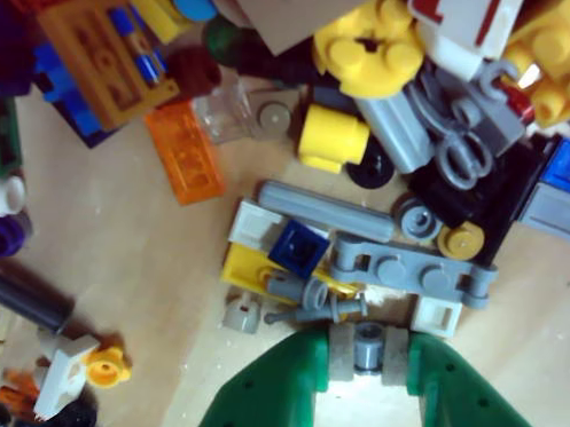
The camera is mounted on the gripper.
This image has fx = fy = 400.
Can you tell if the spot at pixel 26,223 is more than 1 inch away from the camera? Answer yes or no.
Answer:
yes
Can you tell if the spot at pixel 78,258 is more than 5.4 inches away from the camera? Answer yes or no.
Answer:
no
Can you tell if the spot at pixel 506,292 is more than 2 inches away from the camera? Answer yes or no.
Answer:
yes
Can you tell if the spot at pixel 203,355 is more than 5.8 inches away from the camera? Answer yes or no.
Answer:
no
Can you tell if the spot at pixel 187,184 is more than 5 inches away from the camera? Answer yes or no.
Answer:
no
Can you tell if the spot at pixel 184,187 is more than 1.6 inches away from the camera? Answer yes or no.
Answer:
yes
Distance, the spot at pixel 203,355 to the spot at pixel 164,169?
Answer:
roughly 1.3 inches
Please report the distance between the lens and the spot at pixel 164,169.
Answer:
roughly 2.5 inches
